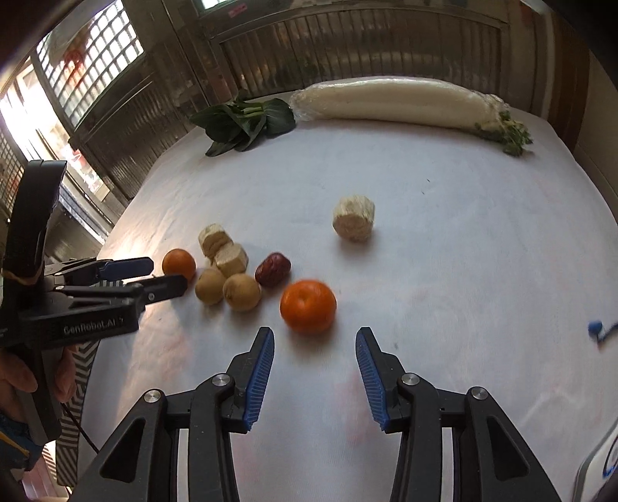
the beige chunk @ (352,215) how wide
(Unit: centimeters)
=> 2.8 cm
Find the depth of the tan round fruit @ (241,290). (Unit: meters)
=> 0.153 m
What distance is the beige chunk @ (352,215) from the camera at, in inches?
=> 6.2 in
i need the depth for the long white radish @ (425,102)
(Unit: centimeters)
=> 21.5 cm
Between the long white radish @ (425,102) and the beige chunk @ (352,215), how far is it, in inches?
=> 8.6 in
